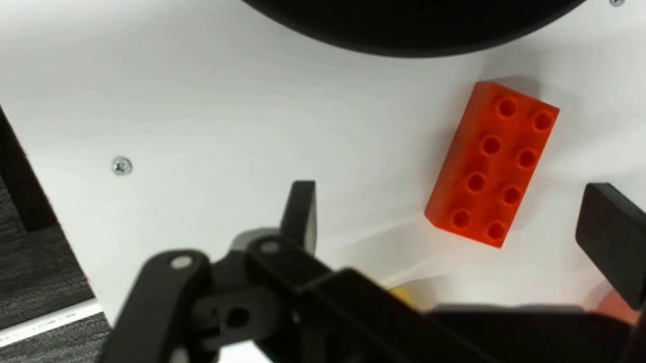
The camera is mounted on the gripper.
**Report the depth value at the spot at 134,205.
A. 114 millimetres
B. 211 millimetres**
B.

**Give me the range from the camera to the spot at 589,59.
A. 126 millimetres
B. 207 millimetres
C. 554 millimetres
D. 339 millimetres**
B.

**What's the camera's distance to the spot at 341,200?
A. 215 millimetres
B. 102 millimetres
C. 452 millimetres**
A.

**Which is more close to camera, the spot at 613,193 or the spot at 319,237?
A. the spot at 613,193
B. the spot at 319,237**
A.

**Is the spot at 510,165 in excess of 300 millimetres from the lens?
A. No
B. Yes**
A.

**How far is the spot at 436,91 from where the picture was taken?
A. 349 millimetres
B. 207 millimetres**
B.

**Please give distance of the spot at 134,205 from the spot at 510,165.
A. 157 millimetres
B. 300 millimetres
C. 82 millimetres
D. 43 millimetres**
A.

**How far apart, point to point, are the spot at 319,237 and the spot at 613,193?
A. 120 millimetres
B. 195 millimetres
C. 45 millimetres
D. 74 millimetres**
A.

